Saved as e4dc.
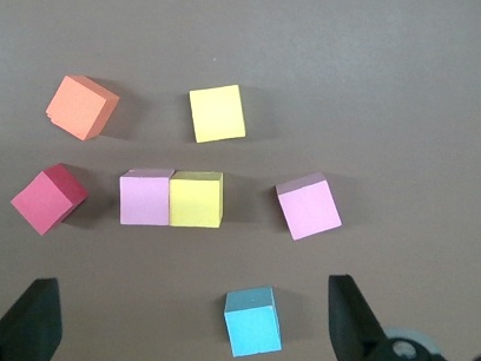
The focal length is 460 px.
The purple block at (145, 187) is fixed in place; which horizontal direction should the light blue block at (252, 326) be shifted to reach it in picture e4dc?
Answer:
Left
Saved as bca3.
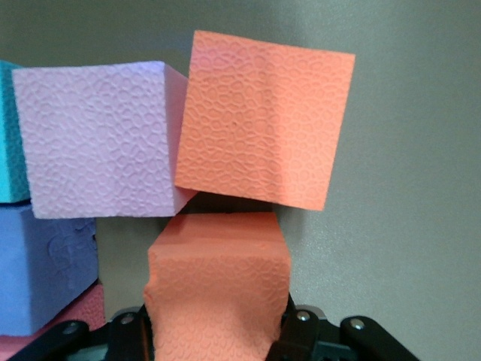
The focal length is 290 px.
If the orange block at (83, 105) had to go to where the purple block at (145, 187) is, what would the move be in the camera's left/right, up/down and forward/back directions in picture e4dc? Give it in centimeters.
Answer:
Right by 7.7 cm, down by 10.0 cm, back by 0.6 cm
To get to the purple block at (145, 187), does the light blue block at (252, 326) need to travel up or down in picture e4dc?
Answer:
Up
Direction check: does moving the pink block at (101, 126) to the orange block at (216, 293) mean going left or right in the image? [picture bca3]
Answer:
Right
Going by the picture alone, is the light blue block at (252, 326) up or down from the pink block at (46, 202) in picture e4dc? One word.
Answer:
Down
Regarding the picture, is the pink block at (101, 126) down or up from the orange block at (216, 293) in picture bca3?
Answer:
Up
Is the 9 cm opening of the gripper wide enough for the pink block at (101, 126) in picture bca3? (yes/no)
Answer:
Yes
